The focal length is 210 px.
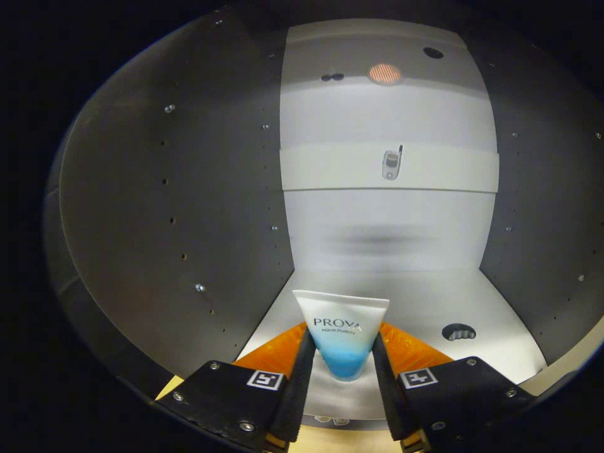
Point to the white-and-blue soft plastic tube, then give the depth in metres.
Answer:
(341, 333), 0.097 metres

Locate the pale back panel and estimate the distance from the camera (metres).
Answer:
(387,226), 0.272 metres

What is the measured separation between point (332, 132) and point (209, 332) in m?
0.30

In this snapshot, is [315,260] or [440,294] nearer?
[440,294]

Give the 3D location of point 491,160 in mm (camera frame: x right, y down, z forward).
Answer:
(258, -117, 184)

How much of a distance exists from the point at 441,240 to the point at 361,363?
0.24m

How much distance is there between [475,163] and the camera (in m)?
0.20

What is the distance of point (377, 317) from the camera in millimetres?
89

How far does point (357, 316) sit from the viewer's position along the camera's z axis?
0.09 meters

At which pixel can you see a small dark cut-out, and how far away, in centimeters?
(458, 331), 14.6 centimeters

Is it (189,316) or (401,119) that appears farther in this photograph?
(401,119)

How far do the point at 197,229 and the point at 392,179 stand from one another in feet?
0.78

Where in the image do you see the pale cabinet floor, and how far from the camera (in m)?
(416, 302), 0.217 m

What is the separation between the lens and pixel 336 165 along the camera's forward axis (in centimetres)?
26.6

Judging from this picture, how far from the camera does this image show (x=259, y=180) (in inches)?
9.41

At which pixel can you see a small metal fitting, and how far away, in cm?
[391,165], 24.3 cm

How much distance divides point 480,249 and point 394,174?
7.90 inches

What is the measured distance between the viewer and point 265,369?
7.5 centimetres

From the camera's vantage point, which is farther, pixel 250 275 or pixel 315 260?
pixel 315 260

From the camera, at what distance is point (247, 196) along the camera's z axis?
0.22 meters

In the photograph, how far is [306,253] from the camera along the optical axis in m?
0.33

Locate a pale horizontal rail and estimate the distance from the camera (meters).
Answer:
(340, 168), 0.266 meters

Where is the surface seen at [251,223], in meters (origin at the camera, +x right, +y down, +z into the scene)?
(-0.057, -0.004, 0.225)
